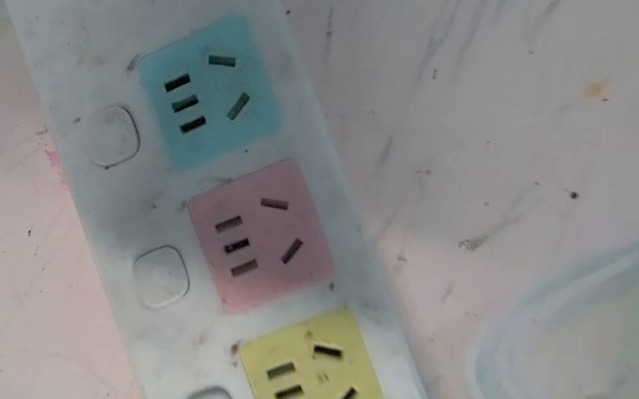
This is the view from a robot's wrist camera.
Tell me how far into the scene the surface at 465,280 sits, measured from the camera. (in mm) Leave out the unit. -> 181
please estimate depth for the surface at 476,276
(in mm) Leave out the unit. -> 181
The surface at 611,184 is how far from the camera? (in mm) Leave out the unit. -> 187
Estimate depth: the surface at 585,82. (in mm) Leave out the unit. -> 187
